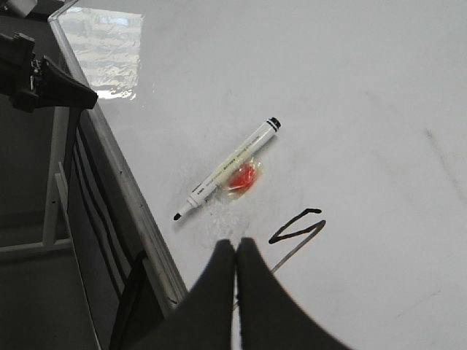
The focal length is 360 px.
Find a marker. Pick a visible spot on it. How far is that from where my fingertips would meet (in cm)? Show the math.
Where the fingertips would meet: at (238, 264), depth ≈ 11.7 cm
Marker: at (258, 138), depth ≈ 35.6 cm
Ahead = object depth - fingertip depth = 35.6 - 11.7 = 23.9 cm
Right of the fingertips ≈ 2.2 cm
Down from the fingertips ≈ -6.0 cm
Total distance = sqrt(ahead^2 + right^2 + down^2) = sqrt(23.9^2 + 2.2^2 + (-6.0)^2) = 24.7 cm
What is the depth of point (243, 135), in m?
0.38
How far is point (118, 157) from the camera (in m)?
0.44
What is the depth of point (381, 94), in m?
0.34
